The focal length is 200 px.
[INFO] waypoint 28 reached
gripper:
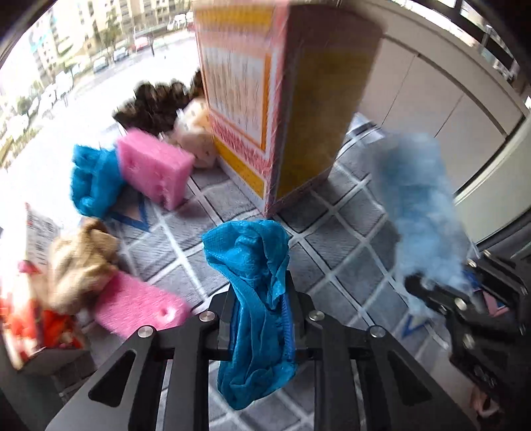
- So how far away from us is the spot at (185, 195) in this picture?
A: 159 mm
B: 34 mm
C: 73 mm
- A
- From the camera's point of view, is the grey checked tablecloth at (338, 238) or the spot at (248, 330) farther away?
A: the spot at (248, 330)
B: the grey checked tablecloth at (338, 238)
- B
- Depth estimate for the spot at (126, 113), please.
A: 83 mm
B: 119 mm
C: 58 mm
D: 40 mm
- B
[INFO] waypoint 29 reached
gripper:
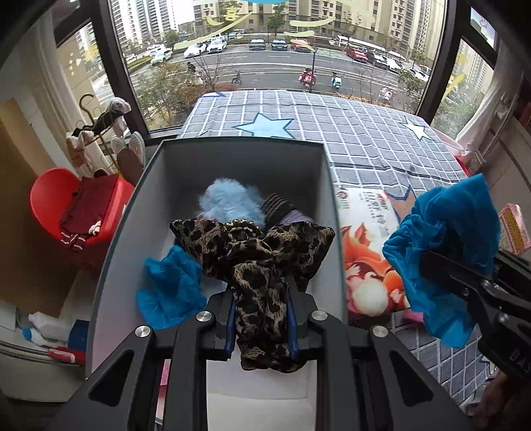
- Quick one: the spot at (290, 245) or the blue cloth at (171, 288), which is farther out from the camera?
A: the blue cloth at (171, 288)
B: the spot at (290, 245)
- A
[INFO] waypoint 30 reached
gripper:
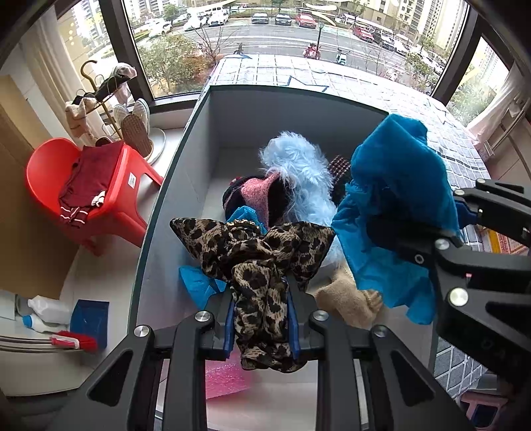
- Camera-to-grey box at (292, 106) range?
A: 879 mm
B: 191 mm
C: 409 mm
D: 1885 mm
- B
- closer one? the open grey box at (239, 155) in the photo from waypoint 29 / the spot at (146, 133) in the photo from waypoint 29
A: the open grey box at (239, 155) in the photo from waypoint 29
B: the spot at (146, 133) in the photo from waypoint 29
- A
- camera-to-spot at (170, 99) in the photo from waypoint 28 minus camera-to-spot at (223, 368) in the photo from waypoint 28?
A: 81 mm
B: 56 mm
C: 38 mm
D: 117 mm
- B
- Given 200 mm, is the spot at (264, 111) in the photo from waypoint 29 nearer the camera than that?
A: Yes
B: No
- B
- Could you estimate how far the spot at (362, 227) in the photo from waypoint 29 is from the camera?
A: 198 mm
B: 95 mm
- A
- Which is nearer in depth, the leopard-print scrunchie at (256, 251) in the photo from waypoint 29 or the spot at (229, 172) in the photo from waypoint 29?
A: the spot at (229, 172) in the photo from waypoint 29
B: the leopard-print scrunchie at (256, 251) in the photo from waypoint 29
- B
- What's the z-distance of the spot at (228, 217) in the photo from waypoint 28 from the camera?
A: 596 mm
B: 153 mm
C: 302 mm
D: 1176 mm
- B
